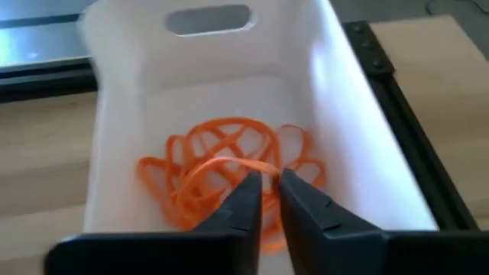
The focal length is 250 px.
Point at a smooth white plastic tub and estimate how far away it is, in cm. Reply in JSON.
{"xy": [272, 72], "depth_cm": 20.1}
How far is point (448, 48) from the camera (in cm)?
23.7
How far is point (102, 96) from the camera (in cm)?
14.1
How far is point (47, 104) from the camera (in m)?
0.205
